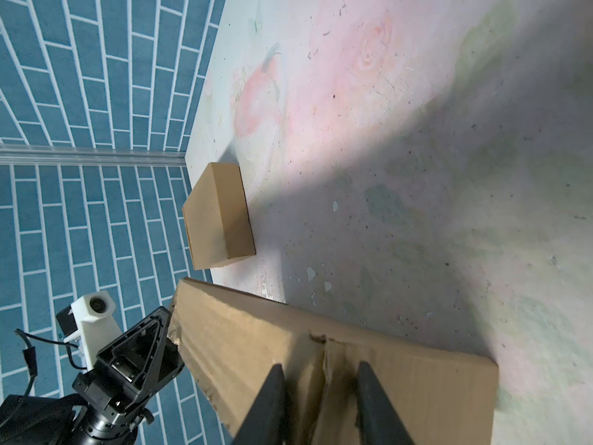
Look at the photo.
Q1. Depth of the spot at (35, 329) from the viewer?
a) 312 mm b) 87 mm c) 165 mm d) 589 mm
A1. d)

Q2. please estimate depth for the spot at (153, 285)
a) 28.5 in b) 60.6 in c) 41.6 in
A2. a)

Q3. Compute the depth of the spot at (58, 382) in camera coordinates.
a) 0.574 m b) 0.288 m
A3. a)

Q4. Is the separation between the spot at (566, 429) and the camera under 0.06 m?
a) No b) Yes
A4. a)

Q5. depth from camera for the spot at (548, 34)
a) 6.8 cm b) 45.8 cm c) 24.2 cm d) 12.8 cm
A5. d)

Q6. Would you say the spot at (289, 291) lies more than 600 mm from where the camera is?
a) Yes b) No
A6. b)

